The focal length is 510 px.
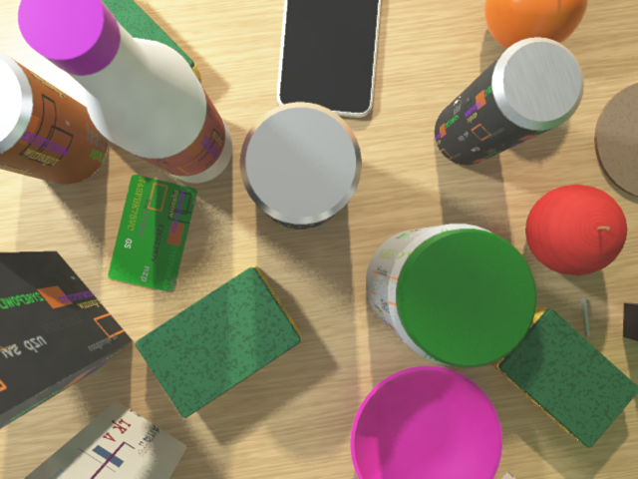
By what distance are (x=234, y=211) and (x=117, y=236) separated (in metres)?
0.096

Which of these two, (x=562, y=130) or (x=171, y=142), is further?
(x=562, y=130)

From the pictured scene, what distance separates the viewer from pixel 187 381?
37.6cm

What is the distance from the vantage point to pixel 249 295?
14.92 inches

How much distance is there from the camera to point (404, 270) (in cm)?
28.9

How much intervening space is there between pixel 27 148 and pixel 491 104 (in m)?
0.276

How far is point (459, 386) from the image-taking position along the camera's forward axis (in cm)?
39.6

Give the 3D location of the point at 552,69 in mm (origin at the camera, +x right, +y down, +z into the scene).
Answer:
(131, -96, 285)

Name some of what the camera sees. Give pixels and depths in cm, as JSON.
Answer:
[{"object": "can", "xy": [511, 102], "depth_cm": 28.4}, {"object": "sponge", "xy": [567, 377], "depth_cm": 39.2}, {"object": "bottle", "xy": [132, 87], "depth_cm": 22.3}]

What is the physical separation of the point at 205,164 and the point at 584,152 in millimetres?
309

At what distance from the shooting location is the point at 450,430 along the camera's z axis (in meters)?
0.411

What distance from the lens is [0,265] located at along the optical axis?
1.038 feet

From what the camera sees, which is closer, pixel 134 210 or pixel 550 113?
pixel 550 113

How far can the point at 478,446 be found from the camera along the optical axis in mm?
399

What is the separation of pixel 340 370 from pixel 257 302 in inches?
3.66

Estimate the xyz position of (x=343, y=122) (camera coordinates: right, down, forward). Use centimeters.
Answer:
(1.5, -7.1, 30.7)

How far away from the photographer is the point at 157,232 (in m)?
0.407

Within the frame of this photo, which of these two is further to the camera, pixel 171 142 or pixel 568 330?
pixel 568 330
